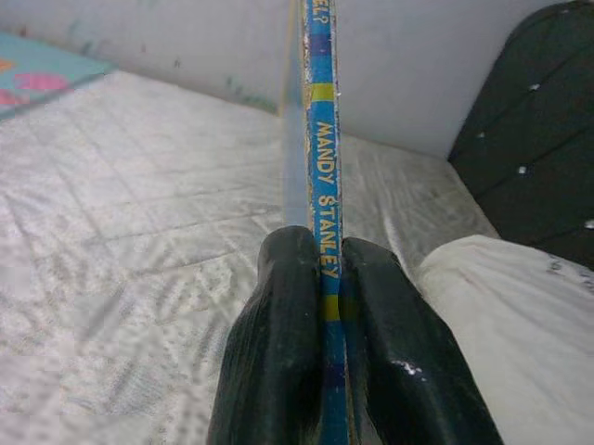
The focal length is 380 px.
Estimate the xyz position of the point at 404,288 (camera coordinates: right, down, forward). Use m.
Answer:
(0.020, 0.013, 0.072)

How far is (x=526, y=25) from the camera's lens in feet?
3.712

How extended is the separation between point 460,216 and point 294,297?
1.091 m

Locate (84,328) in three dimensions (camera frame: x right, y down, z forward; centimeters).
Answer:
(-28.5, 14.0, 49.3)

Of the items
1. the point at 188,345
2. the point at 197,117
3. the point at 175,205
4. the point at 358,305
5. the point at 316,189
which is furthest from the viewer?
the point at 197,117

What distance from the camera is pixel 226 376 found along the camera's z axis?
63 millimetres

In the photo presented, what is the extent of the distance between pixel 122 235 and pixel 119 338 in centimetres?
22.2

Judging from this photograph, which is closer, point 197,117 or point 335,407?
point 335,407

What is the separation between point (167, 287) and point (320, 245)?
0.547 metres

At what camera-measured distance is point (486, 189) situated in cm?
111.9

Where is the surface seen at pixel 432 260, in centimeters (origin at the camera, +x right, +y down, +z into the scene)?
(25.4, 7.4, 72.4)

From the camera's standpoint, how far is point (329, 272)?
89mm

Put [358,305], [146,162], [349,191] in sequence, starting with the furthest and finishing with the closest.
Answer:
[349,191], [146,162], [358,305]

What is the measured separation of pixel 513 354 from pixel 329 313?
1.622ft

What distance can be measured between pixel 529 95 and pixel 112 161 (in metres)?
1.090

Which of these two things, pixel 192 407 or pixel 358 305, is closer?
pixel 358 305

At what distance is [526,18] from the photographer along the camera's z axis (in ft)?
3.823

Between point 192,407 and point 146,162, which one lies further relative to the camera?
point 146,162

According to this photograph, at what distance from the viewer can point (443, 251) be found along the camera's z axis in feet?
2.369

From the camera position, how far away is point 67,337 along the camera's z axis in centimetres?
47.6

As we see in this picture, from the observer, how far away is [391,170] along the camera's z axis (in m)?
1.211

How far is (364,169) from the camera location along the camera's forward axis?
1.159 meters

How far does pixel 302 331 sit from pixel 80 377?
0.488 m
